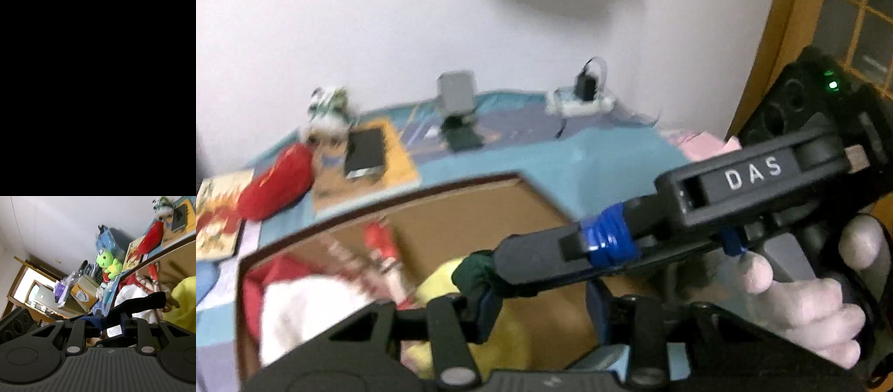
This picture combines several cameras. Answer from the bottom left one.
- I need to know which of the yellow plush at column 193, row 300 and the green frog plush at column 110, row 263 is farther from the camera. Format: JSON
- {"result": "green frog plush"}
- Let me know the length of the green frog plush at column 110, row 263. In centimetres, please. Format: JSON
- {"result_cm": 17.6}
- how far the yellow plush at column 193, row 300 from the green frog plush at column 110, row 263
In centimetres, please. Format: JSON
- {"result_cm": 56.5}
